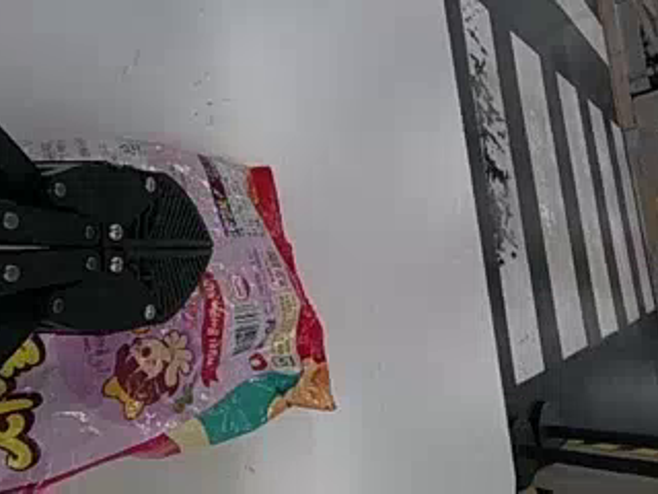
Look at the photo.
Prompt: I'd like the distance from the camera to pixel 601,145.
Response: roughly 176.8 in

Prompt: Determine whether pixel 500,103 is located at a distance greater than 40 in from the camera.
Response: yep

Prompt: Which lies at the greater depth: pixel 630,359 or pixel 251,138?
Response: pixel 630,359

